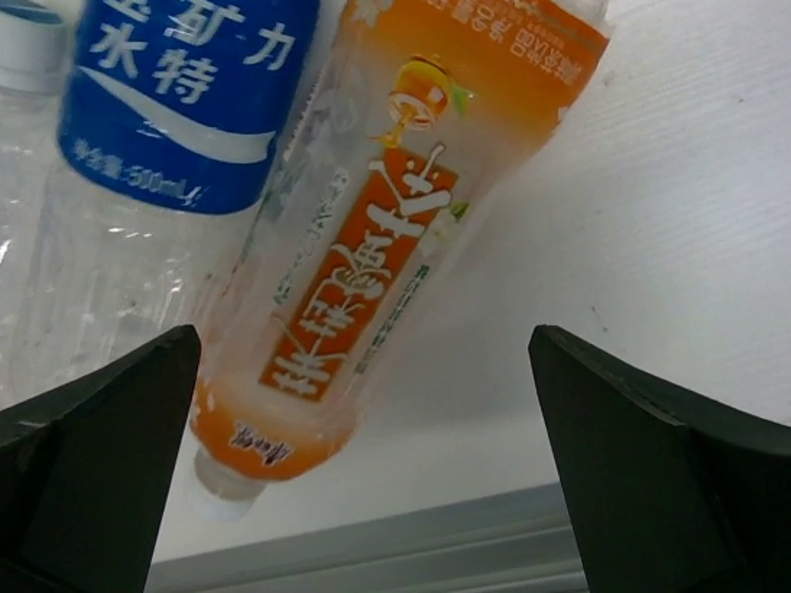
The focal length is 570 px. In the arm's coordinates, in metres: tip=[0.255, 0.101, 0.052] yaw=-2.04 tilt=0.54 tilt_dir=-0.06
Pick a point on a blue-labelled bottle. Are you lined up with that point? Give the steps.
Blue-labelled bottle: pixel (200, 18)
Spot straight below the gripper: (371, 320)
Offset right in the image ≈ -0.042 m
Offset up in the image ≈ 0.078 m
Image right, in the arm's axes = (cos(yaw), sin(yaw)) = (cos(-2.04), sin(-2.04)) = (-0.452, -0.892)
Image up, in the arm's axes = (-sin(yaw), cos(yaw)) = (0.892, -0.452)
Move = offset right · image right + offset up · image up = -0.042 · (-0.452, -0.892) + 0.078 · (0.892, -0.452) = (0.089, 0.002) m
Target = tip + move = (0.255, 0.101) + (0.089, 0.002) = (0.344, 0.103) m
Length of the move = √(0.089² + 0.002²) = 0.089 m
Lined up (within 0.02 m)? 0.089 ≥ 0.02, so no
